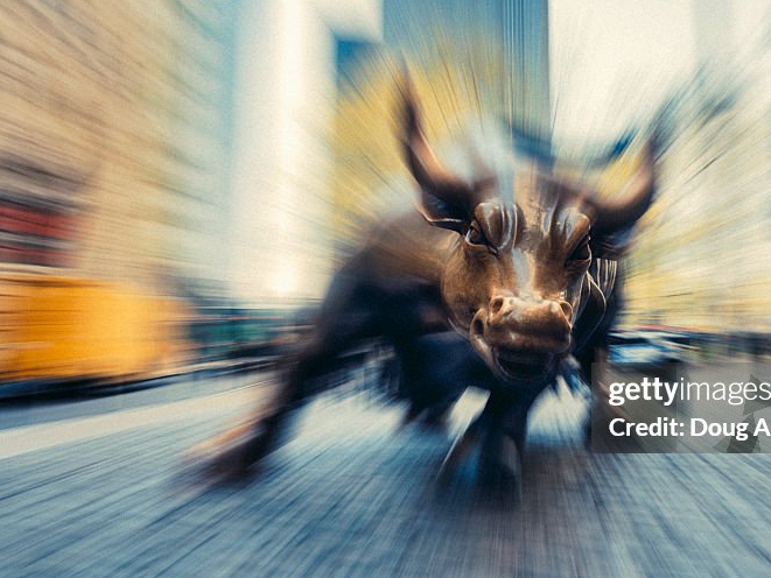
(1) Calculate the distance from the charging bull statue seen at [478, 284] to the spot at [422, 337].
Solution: 102 centimeters
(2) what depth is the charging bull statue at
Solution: 375 centimeters
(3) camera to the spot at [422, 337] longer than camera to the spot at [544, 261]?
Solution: yes
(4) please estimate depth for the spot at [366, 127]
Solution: 402 centimeters
